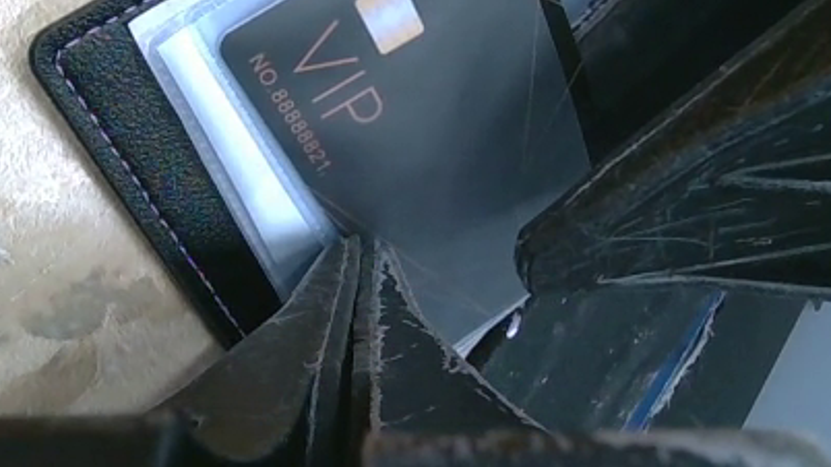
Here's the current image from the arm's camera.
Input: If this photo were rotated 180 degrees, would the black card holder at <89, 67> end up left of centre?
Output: no
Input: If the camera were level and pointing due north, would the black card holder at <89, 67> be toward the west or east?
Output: west
